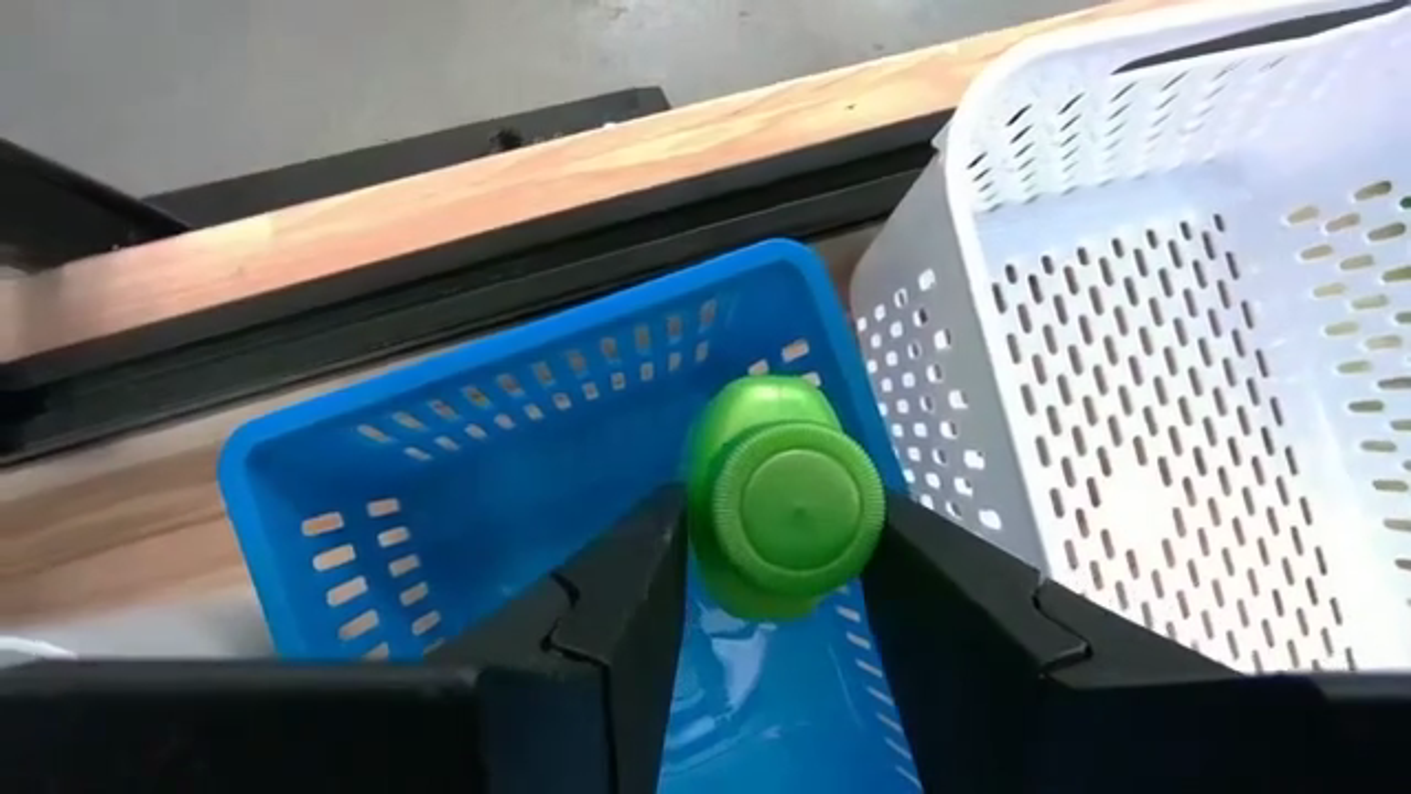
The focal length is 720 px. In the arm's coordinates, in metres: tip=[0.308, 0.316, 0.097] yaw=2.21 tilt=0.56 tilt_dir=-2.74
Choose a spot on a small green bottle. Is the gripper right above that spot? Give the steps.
Small green bottle: at (783, 497)
Spot straight below the gripper: (776, 527)
Offset right in the picture ≈ -0.004 m
Offset up in the picture ≈ 0.003 m
Picture right, in the arm's axes = (cos(yaw), sin(yaw)) = (cos(2.21), sin(2.21)) = (-0.597, 0.803)
Picture up, in the arm's axes = (-sin(yaw), cos(yaw)) = (-0.803, -0.597)
Move = offset right × picture right + offset up × picture up = -0.004 × (-0.597, 0.803) + 0.003 × (-0.803, -0.597) = (0.000, -0.005) m
New position = tip + move = (0.308, 0.316) + (0.000, -0.005) = (0.308, 0.311) m
Distance to move = √(0.000² + (-0.005)²) = 0.005 m
Lined up (within 0.02 m)? 0.005 < 0.02, so yes
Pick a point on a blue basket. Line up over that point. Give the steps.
Blue basket: at (475, 477)
Spot straight below the gripper: (776, 527)
Offset right in the picture ≈ -0.059 m
Offset up in the picture ≈ 0.014 m
Picture right, in the arm's axes = (cos(yaw), sin(yaw)) = (cos(2.21), sin(2.21)) = (-0.597, 0.803)
Picture up, in the arm's axes = (-sin(yaw), cos(yaw)) = (-0.803, -0.597)
Move = offset right × picture right + offset up × picture up = -0.059 × (-0.597, 0.803) + 0.014 × (-0.803, -0.597) = (0.024, -0.056) m
New position = tip + move = (0.308, 0.316) + (0.024, -0.056) = (0.332, 0.260) m
Distance to move = √(0.024² + (-0.056)²) = 0.061 m
Lined up before the move (within 0.02 m)? 0.061 ≥ 0.02, so no
